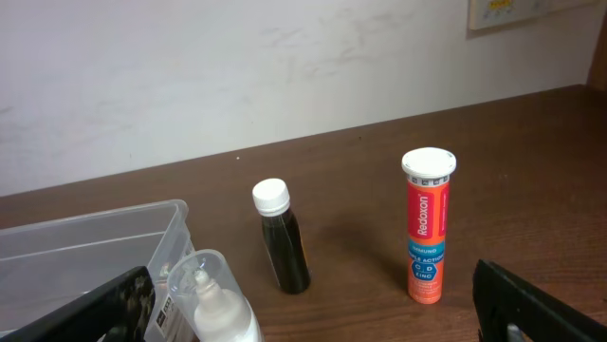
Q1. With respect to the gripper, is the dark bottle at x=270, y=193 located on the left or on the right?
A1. left

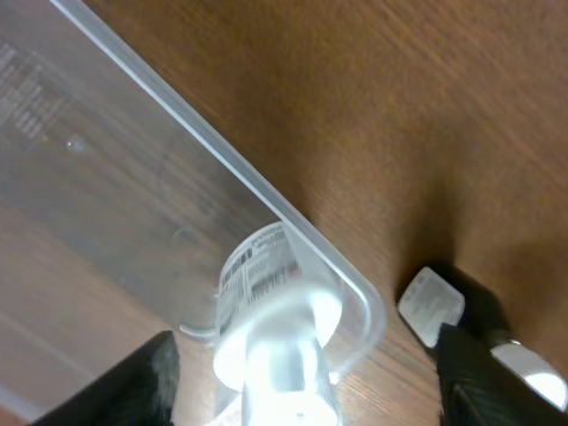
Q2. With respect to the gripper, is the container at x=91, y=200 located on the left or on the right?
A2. left

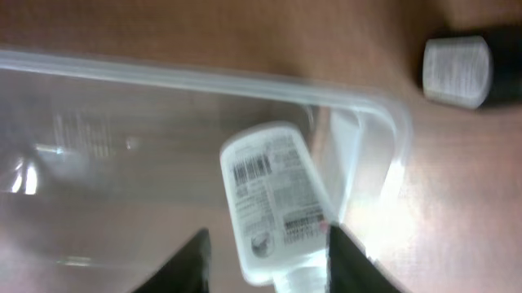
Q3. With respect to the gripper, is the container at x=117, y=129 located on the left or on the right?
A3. left

